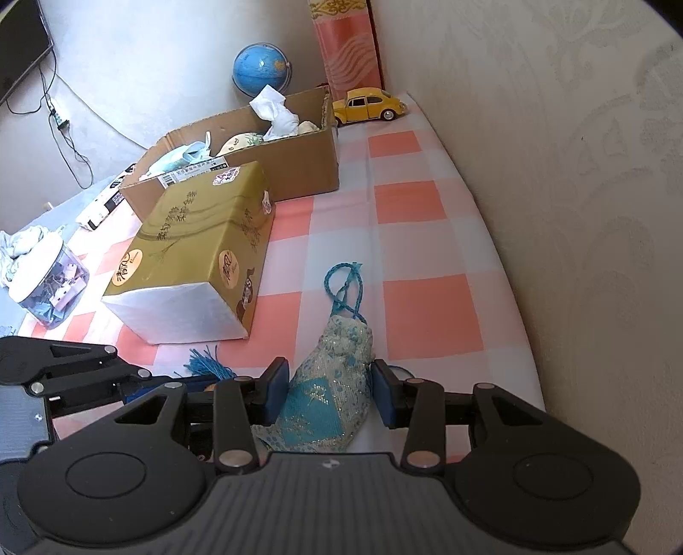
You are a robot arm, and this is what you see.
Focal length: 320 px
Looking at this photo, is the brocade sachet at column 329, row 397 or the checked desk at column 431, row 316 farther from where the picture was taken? checked desk
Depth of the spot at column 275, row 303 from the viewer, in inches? 8.4
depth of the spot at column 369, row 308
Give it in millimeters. 194
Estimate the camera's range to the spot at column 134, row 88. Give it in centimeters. 96.6
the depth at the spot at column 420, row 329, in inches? 7.0
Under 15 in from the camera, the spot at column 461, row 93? yes
